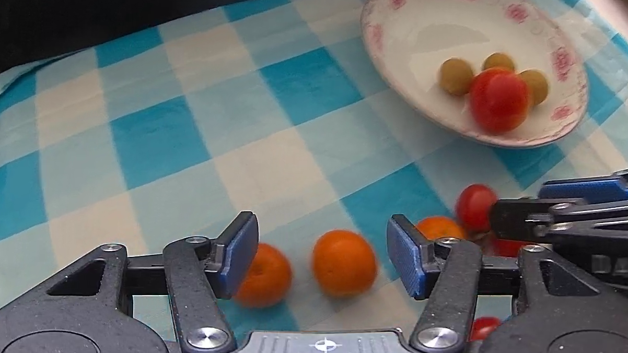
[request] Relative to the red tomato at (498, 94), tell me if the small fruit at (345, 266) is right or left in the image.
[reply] Left.
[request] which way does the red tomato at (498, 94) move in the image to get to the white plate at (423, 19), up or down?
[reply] Up.
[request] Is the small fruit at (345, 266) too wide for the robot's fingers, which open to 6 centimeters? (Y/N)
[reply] N.
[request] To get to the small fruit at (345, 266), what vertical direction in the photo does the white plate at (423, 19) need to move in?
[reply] Down.
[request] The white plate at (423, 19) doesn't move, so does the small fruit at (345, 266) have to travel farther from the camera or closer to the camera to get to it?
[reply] Farther.
